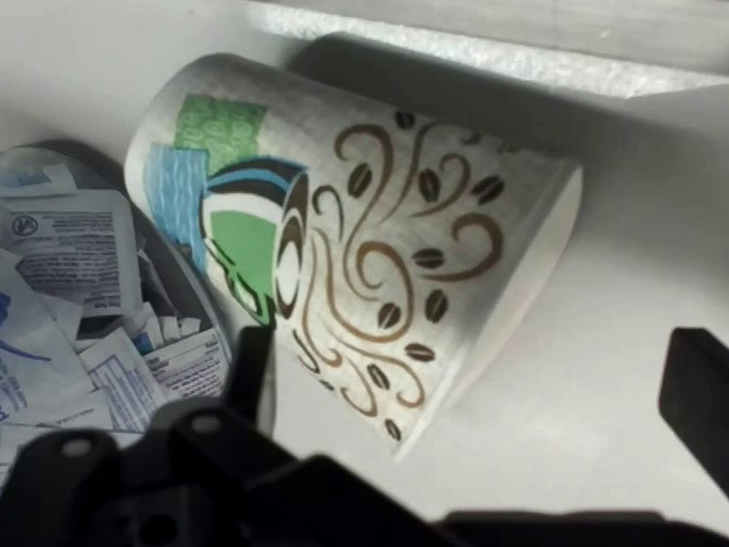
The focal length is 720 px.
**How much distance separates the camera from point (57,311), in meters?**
0.254 meters, roughly.

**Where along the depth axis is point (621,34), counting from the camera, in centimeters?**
Depth: 18.0 centimeters.

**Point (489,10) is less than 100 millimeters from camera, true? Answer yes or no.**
no

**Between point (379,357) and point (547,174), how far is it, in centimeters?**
6.4 centimeters or so.

